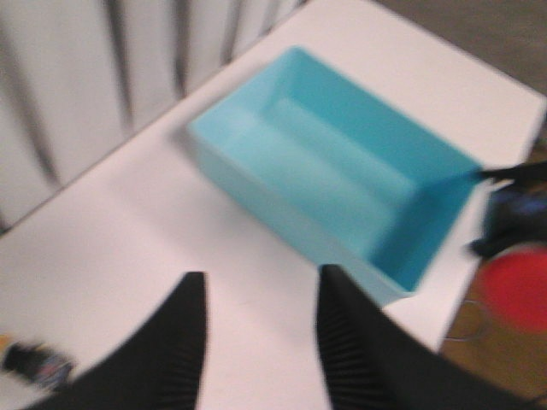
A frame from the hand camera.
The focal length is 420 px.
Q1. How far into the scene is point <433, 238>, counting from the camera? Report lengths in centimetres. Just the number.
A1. 52.6

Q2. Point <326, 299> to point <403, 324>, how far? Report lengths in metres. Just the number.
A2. 0.478

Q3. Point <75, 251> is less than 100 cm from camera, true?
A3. Yes.

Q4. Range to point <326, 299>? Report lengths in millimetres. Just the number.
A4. 110

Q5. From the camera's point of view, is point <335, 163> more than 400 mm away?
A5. Yes.

